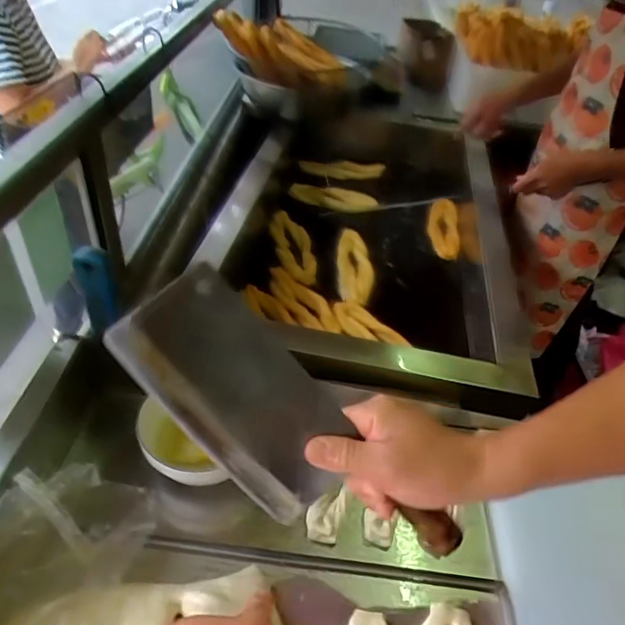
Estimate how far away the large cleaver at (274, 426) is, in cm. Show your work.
Endpoints: (173, 280), (439, 558)
Actual span ≈ 27.0 cm
Span in the image = sqrt((439 - 173)^2 + (558 - 280)^2) = 385 px
Focal length ≈ 510 px
Depth = focal length * actual span / span in the image = 510 * 27.0 / 385 = 35.8 cm
